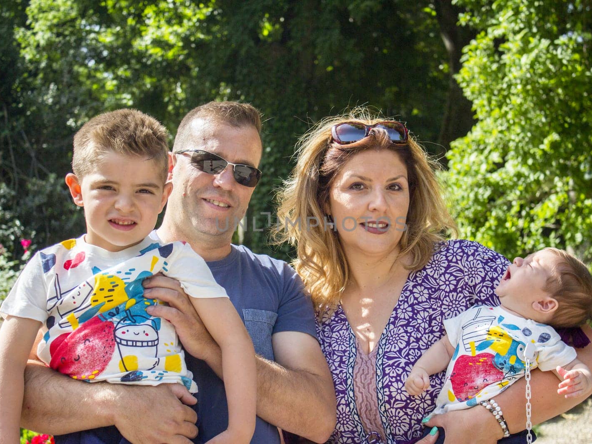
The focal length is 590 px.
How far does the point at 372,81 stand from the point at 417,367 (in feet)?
27.6

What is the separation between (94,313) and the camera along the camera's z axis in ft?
6.36

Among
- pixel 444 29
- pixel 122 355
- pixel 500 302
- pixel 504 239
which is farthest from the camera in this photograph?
pixel 444 29

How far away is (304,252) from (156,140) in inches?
47.0

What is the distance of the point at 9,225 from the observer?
9.67 meters

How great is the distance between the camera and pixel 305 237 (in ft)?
9.77

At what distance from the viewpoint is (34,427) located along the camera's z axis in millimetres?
1986

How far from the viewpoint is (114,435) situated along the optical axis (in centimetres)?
197

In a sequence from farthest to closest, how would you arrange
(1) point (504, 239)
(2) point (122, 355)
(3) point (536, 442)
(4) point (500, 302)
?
(1) point (504, 239) → (3) point (536, 442) → (4) point (500, 302) → (2) point (122, 355)

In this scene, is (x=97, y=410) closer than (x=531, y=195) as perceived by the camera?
Yes

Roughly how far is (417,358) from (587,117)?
3593 mm

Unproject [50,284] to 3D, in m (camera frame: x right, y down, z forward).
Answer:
(-0.79, 0.20, 1.92)

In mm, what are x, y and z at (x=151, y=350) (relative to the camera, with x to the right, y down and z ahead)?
(-471, 417, 1939)

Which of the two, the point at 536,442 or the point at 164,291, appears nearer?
the point at 164,291

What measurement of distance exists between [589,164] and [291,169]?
16.4ft

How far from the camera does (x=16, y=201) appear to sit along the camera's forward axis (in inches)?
399

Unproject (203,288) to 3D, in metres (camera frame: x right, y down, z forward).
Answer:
(-0.31, 0.22, 2.00)

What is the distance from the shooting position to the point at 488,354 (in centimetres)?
226

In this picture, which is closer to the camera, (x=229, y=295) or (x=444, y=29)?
(x=229, y=295)

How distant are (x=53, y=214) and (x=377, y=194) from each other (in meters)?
8.68

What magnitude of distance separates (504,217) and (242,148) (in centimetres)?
394

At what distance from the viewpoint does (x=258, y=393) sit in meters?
2.16

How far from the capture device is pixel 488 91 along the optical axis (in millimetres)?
5777
